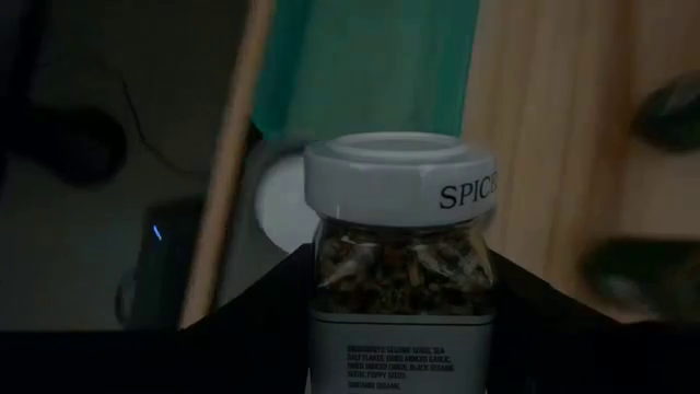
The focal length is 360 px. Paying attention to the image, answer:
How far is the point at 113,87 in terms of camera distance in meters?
1.117

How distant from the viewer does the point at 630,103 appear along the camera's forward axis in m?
0.280

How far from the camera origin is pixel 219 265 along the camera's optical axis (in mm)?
252

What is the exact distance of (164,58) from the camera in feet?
3.695

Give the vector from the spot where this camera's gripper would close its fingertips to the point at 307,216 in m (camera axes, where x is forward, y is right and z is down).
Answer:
(0.050, -0.030, -0.012)

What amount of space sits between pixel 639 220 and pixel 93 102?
1.381 metres

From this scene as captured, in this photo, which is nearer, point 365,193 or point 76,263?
point 365,193

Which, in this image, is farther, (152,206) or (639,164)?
(152,206)

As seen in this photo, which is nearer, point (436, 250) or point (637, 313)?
point (436, 250)

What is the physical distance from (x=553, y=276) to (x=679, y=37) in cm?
22.1

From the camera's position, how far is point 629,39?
0.284 m

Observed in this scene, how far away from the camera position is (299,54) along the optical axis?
0.896 feet

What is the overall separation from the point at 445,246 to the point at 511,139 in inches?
9.27

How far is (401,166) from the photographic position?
0.067 m

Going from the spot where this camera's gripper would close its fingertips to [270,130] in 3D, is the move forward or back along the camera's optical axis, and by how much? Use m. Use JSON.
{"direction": "forward", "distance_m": 0.124}

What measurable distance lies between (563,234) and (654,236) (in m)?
0.071

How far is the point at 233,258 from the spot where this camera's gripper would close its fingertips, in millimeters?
176

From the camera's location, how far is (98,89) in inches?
43.92

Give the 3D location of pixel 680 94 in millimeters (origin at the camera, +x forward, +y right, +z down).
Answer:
(250, 233, -75)

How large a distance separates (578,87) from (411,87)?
134mm

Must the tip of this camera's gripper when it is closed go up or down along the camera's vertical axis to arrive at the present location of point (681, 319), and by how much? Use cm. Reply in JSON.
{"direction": "down", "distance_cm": 5.2}

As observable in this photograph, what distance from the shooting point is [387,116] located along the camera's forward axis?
10.80 inches

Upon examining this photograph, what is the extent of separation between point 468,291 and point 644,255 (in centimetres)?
23.5

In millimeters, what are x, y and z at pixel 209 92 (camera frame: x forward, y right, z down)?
(1120, -455, -342)

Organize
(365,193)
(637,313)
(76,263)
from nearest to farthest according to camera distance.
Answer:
1. (365,193)
2. (637,313)
3. (76,263)

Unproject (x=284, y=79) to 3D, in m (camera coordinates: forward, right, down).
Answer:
(0.251, -0.048, -0.086)

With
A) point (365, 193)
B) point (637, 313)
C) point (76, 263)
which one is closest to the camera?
point (365, 193)
